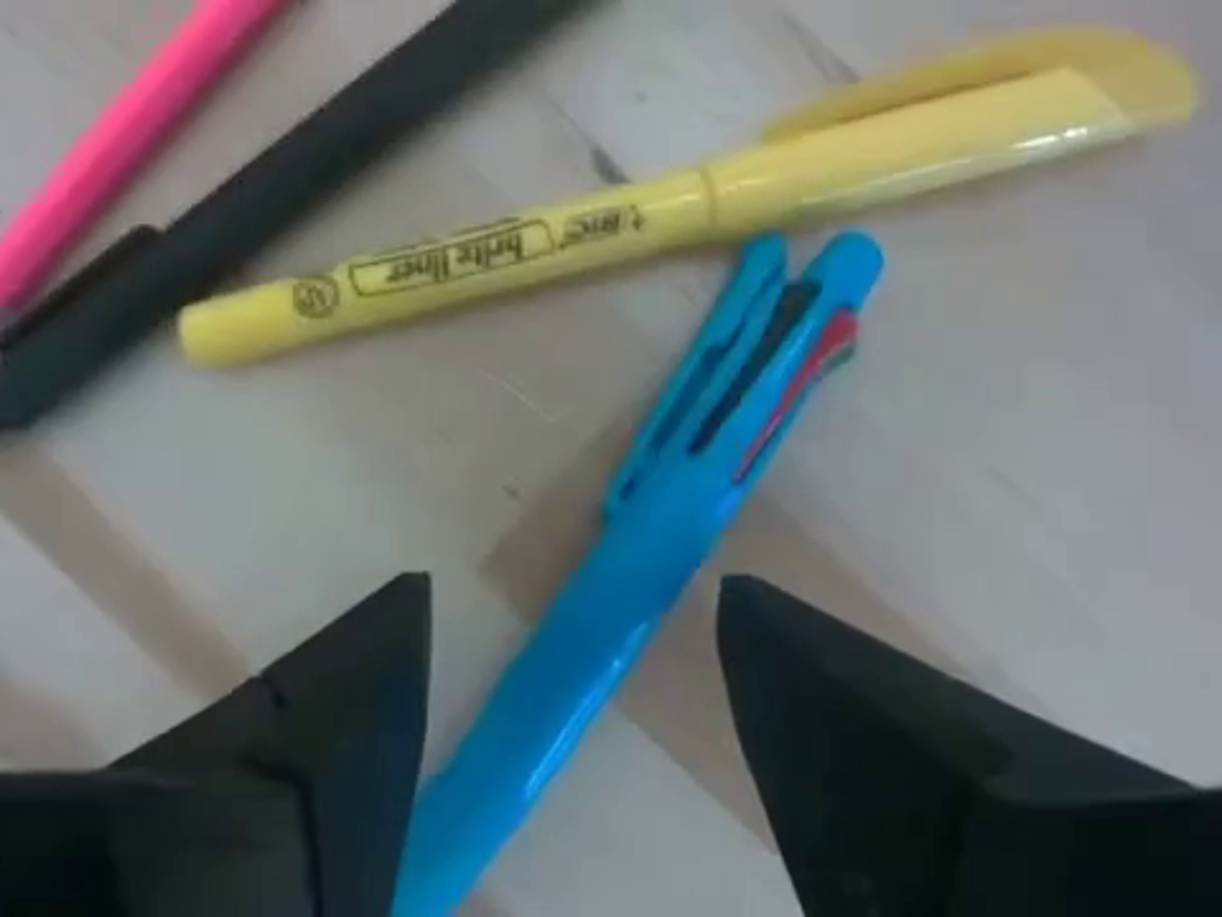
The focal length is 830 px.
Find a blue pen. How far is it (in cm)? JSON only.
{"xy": [777, 334], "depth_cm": 11.0}
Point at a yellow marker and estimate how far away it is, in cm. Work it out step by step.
Position in the image: (1047, 92)
Endpoints: (179, 321), (1176, 60)
Size in pixels = √((1176 - 179)² + (321 - 60)²) = 1031 px
True size ≈ 13.8 cm
Distance = focal length × true size / size in pixels = 830 × 13.8 / 1031 = 11.1 cm
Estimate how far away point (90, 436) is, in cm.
12.6
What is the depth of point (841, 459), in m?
0.120
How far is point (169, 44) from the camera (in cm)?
12.0
